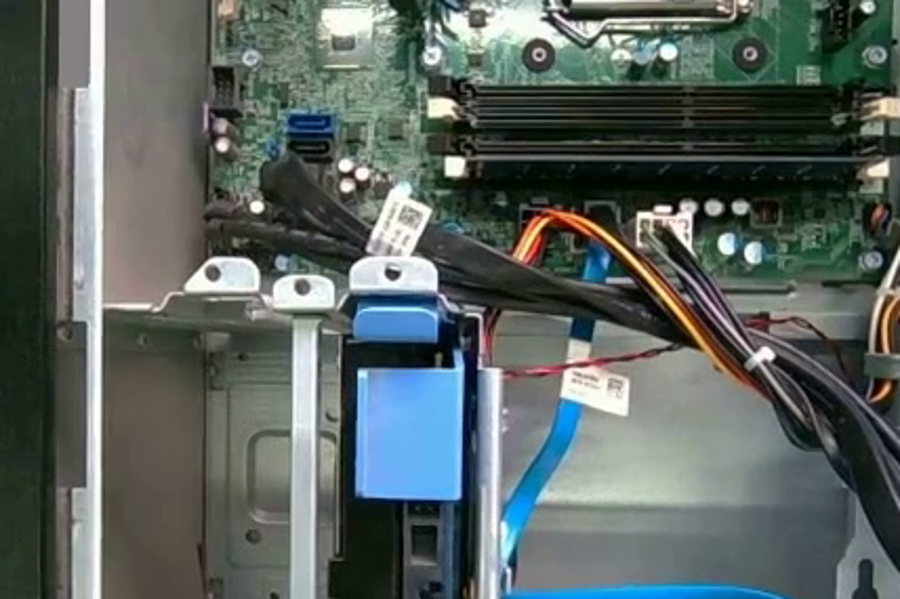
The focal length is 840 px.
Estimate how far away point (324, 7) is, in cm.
30.4
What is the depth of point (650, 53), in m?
0.297
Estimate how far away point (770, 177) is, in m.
0.284
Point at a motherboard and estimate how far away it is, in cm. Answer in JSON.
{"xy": [623, 45], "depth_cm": 29.8}
